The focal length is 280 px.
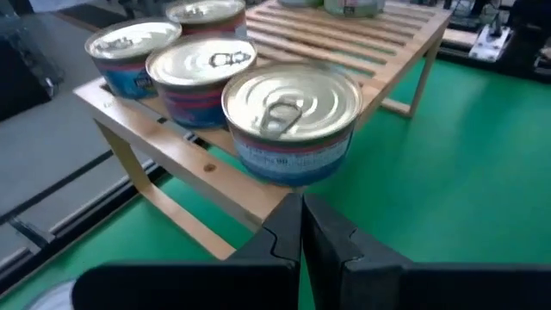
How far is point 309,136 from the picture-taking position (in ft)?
0.481

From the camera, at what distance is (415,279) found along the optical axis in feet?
0.115

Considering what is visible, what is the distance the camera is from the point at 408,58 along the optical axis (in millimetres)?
292

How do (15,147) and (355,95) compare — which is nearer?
(355,95)

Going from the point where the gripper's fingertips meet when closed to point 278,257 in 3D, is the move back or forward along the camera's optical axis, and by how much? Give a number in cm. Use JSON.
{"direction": "back", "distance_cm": 5.1}

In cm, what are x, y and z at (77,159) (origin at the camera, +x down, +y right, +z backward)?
(1.1, -121.1, -166.6)

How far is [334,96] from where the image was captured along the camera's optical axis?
0.177 meters

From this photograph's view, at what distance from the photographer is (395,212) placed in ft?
1.179

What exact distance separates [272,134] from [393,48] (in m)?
0.234

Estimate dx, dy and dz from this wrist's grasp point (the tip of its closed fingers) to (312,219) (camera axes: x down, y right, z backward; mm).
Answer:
(-1, 0, 29)

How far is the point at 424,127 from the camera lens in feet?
1.553

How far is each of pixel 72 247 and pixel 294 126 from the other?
1.183ft

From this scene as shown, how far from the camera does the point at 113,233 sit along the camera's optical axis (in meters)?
0.363

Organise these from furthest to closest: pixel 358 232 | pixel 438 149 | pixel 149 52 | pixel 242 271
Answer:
pixel 438 149 → pixel 149 52 → pixel 358 232 → pixel 242 271

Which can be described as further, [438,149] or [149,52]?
[438,149]

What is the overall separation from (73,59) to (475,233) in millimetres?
3349

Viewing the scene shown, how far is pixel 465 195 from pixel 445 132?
0.134 metres

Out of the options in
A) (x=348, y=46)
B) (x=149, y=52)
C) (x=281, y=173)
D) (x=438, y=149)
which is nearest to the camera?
(x=281, y=173)

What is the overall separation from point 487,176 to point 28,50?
307.0 cm

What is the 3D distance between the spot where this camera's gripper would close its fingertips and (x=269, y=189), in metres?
0.070

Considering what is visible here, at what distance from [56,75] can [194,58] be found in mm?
2837

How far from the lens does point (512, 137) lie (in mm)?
442

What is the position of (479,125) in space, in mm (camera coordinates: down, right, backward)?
(-56, 342, -469)

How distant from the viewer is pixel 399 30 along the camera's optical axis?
34.6cm

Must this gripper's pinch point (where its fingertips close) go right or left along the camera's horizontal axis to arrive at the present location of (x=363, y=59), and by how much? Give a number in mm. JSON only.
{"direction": "right", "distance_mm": 84}

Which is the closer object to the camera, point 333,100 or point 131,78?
point 333,100

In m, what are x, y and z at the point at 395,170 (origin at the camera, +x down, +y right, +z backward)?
(0.019, 0.174, -0.409)
